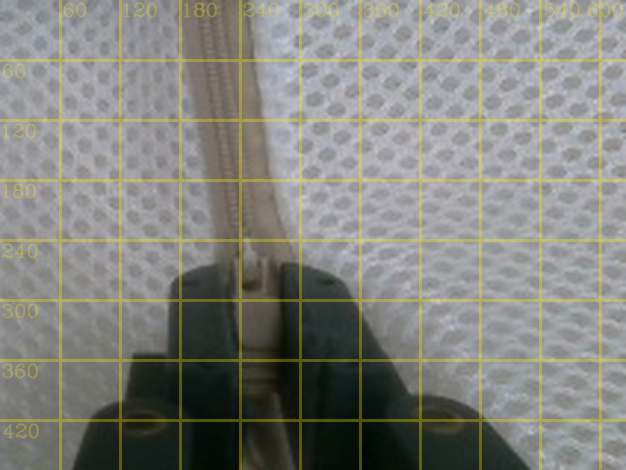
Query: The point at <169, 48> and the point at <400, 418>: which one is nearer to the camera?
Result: the point at <400, 418>
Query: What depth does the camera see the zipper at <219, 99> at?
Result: about 4.8 inches
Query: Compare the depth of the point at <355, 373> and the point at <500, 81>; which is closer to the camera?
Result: the point at <355, 373>
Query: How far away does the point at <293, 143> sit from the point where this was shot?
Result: about 4.9 inches
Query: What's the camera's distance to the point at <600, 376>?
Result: about 4.7 inches
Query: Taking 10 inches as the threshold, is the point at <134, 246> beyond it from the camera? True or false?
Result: false
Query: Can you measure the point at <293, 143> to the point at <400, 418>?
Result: about 2.7 inches
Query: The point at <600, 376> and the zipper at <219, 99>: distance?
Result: about 3.3 inches
